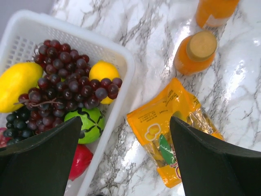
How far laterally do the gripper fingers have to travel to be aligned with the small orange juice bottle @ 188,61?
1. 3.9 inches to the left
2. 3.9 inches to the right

2

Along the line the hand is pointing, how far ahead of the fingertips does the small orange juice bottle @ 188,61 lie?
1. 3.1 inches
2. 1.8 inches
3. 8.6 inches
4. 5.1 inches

4

